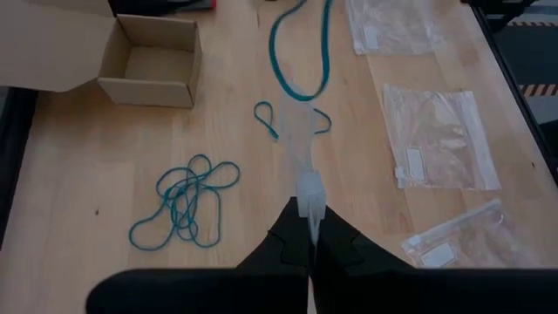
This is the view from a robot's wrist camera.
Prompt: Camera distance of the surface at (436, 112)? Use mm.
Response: 435 mm

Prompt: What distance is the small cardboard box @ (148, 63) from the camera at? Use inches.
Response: 15.8 in

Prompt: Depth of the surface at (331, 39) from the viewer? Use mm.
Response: 464 mm

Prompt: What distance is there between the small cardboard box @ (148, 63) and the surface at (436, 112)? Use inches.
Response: 17.2 in

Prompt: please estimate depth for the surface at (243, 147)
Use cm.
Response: 37.3 cm

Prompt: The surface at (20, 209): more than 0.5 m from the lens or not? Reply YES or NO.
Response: NO

